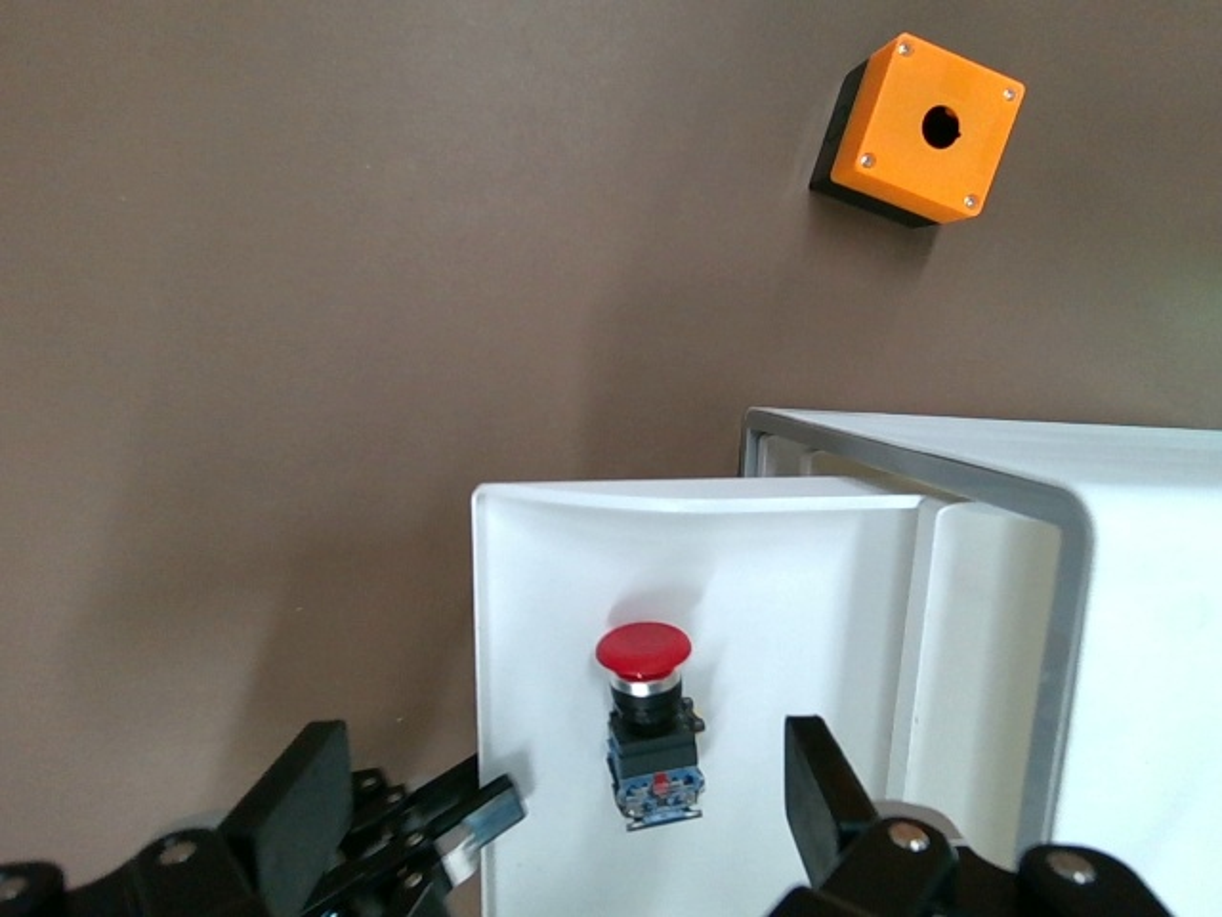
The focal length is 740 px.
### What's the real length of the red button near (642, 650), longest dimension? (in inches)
Probably 1.4 in.

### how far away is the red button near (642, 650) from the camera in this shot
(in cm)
Close to 28.4 cm.

